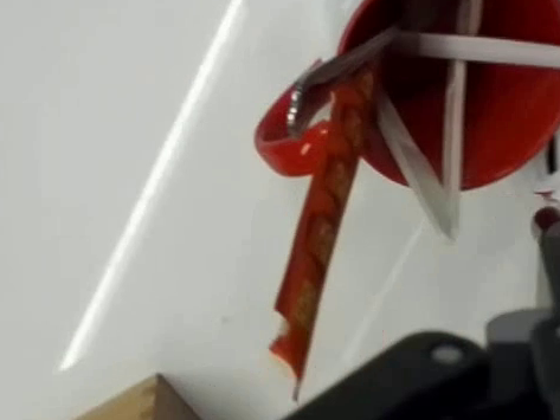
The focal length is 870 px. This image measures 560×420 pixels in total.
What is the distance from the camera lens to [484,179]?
312 millimetres

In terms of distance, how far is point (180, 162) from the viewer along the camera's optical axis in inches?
17.06

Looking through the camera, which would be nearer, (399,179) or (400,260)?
(399,179)

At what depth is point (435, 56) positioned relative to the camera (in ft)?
1.02

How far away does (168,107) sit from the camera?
1.385 ft

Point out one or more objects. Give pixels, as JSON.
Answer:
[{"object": "orange strip", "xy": [321, 224]}]

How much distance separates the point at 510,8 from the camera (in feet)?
1.02

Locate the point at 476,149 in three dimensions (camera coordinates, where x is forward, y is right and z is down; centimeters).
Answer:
(31.9, 7.3, -2.3)

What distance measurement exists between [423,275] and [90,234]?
0.556ft

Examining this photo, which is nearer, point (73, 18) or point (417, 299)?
point (73, 18)

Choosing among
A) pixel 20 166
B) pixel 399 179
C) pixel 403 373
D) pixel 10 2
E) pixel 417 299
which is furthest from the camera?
pixel 417 299

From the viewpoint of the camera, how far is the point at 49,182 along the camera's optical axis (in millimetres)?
436

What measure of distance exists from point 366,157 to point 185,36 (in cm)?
14.1

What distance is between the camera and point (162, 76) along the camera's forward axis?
41.5cm

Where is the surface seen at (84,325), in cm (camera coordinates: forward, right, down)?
(47.0, -9.7, 5.9)

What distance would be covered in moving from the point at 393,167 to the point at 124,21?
0.16 meters

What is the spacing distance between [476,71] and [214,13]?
0.13m

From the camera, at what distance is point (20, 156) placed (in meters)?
0.43
